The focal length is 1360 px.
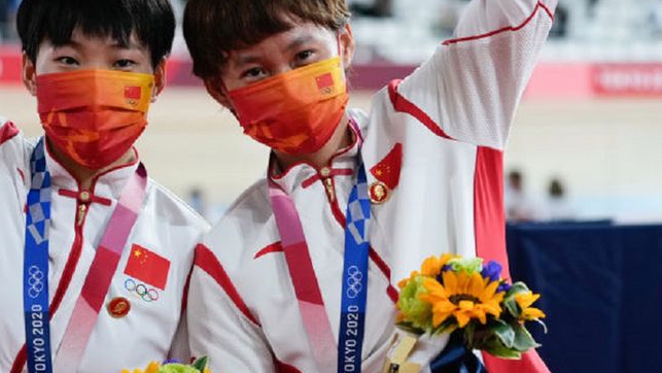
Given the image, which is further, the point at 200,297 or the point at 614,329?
the point at 614,329

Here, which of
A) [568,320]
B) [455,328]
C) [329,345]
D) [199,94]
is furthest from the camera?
[199,94]

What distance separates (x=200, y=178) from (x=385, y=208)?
1697cm

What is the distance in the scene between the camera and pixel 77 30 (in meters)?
2.44

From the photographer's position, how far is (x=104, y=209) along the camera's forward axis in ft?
8.14

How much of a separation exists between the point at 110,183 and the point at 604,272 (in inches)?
95.0

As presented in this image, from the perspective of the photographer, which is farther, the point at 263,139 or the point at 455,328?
the point at 263,139

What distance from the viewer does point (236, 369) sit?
7.49 feet

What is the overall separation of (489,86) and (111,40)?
0.68 m

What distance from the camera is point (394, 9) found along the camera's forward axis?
19735mm

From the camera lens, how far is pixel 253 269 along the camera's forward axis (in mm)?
2325

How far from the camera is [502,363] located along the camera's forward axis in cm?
232

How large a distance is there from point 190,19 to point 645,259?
2.64m

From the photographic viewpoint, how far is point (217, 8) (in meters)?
2.36

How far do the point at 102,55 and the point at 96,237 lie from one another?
329 millimetres

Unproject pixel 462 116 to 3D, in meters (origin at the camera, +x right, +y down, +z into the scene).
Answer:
(0.23, -0.12, 2.37)

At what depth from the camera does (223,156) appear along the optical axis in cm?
1930

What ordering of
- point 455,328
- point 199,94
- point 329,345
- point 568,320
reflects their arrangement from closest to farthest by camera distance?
1. point 455,328
2. point 329,345
3. point 568,320
4. point 199,94

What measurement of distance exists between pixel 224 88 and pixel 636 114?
18.1 m

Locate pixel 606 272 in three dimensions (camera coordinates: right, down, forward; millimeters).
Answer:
(901, 280, 4520)

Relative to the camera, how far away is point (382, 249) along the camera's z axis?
2.31 metres

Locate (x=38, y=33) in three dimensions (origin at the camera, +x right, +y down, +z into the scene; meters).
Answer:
(-0.54, -0.28, 2.49)
